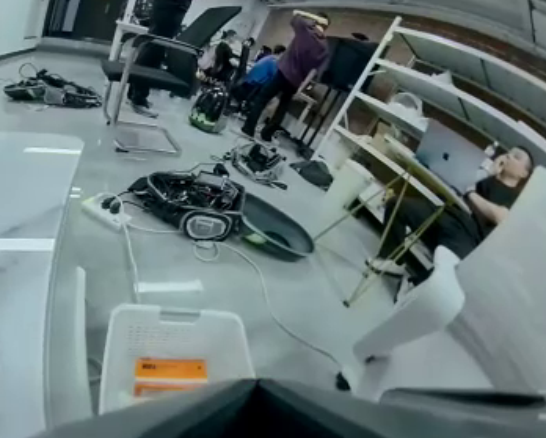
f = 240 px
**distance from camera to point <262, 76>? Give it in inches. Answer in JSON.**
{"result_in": 120.6}

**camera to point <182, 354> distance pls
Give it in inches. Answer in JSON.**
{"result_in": 17.8}

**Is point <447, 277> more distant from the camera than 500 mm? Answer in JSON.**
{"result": false}

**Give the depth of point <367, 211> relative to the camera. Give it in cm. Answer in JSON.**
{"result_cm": 231.2}

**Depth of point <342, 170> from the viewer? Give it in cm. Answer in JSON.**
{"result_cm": 220.5}

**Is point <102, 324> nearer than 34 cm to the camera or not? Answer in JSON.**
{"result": false}

